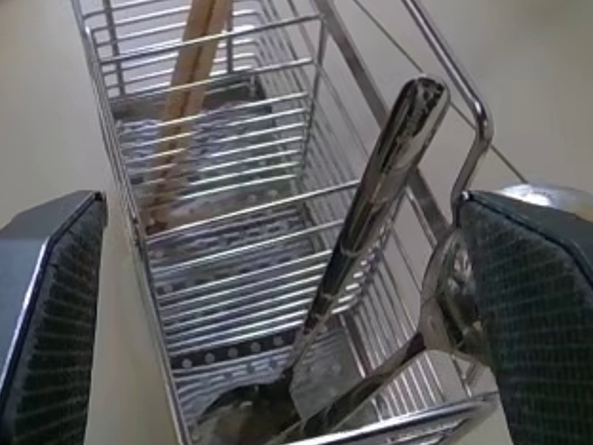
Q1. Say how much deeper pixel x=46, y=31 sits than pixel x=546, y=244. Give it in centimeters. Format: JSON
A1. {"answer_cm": 31.8}

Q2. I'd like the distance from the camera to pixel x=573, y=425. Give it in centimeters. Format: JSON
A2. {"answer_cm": 8.1}

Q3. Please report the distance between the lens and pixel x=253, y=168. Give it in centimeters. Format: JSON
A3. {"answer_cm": 36.2}

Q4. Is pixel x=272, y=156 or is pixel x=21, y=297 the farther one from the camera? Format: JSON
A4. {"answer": "pixel x=272, y=156"}

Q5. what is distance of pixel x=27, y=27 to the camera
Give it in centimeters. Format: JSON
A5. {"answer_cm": 40.3}

